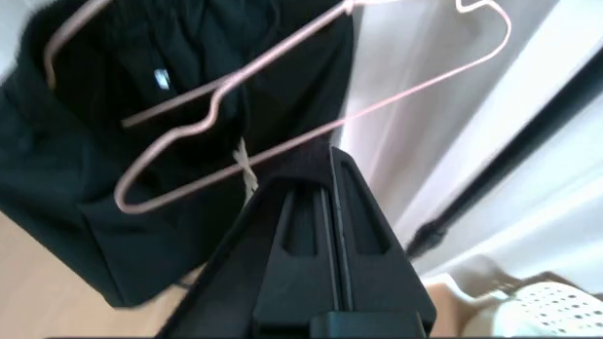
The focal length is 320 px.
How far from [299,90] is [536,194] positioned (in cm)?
53.4

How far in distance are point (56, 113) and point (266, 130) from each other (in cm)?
25.3

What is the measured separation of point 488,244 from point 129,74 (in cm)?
92.6

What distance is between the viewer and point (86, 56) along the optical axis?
0.931 ft

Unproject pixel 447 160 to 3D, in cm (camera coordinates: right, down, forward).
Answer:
(28.4, -1.8, 61.0)

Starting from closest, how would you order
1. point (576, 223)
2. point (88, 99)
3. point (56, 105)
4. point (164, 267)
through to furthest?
point (56, 105), point (88, 99), point (164, 267), point (576, 223)

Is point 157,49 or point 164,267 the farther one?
point 164,267

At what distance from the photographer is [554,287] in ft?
3.111

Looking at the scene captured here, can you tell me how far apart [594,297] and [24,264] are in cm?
193.6

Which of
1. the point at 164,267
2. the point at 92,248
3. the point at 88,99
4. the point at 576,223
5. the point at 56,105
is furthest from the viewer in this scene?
the point at 576,223

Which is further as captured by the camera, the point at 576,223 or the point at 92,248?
the point at 576,223

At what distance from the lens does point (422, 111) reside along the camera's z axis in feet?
1.927

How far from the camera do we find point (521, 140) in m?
0.260

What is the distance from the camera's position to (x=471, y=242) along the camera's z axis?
2.779ft

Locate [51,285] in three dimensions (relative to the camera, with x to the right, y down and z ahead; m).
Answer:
(-0.934, 0.434, 1.159)

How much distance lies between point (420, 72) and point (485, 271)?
82.2 centimetres

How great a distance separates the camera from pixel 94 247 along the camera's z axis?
436 millimetres

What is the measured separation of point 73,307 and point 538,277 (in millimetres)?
1564

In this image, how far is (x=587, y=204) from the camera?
0.611 metres

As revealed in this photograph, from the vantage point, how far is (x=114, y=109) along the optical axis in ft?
1.082

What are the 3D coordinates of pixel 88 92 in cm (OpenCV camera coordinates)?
(-20.3, -7.4, 29.8)

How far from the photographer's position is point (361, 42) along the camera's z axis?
0.473 metres
